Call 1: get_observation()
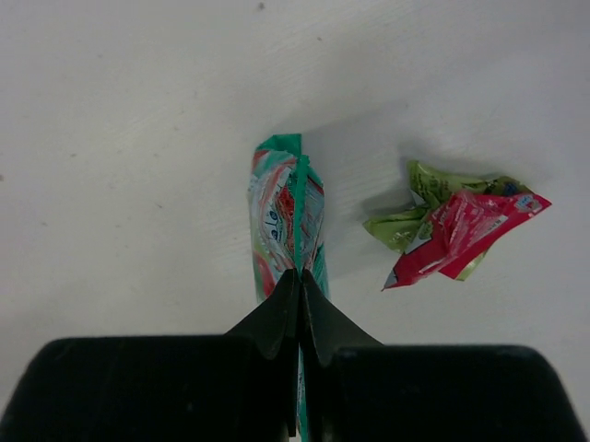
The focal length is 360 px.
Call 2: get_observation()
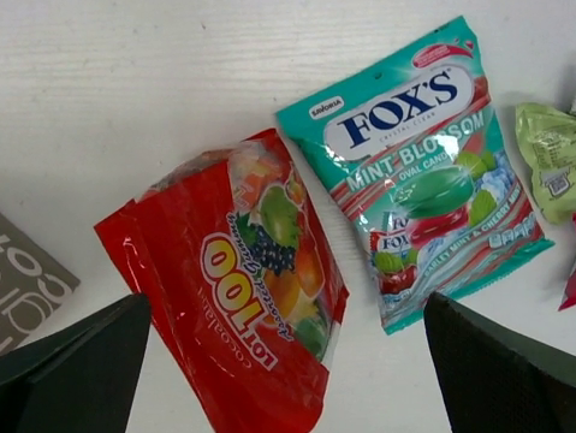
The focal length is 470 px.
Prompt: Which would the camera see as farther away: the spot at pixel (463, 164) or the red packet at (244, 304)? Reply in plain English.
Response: Farther: the spot at pixel (463, 164)

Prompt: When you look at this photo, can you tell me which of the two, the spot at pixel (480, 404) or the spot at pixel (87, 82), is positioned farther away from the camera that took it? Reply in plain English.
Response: Probably the spot at pixel (87, 82).

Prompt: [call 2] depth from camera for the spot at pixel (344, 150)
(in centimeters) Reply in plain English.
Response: Depth: 30.2cm.

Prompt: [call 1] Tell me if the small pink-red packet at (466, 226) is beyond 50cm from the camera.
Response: Nope

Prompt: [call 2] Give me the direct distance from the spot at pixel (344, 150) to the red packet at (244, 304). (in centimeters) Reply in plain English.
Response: About 13.9cm apart.

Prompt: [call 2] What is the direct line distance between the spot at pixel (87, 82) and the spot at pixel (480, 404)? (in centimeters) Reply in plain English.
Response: approx 30.4cm

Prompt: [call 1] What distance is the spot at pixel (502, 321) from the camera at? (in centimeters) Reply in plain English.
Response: I'd estimate 30.4cm.

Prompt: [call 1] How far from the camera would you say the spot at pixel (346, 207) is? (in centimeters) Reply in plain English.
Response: It's 27.4cm away.

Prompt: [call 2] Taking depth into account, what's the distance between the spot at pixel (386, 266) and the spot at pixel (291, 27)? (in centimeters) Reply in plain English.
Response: Somewhere around 16.8cm.

